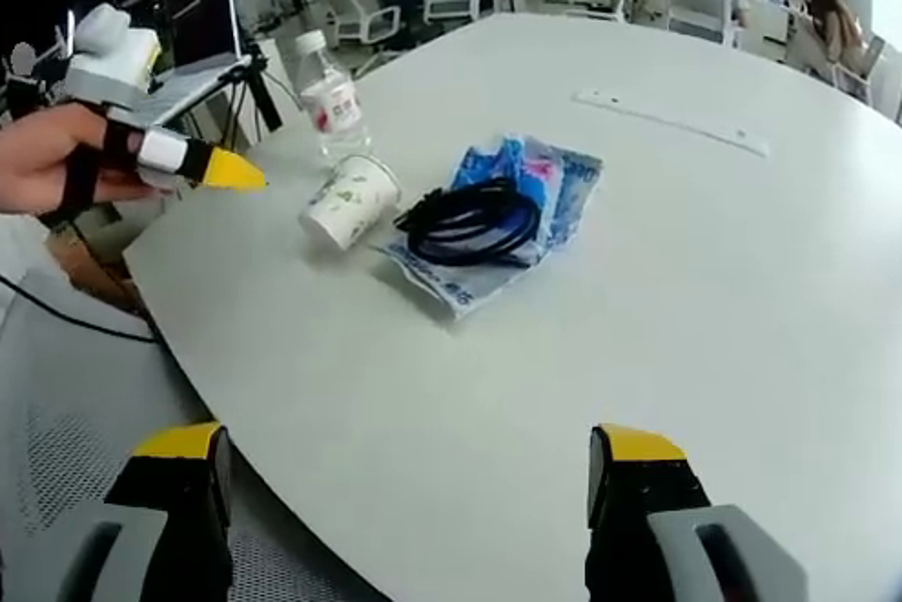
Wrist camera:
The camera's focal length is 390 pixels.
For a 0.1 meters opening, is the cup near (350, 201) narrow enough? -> yes
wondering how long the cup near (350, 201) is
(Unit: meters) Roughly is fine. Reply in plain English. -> Around 0.09 meters long.
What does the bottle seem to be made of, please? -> Clear plastic
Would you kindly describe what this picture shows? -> A gripper's two yellow-tipped jaws face a white table holding several everyday items, while a hand with a yellow-tipped device reaches in from the left and office chairs stand in the background.
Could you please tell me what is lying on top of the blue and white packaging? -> A coiled black cable
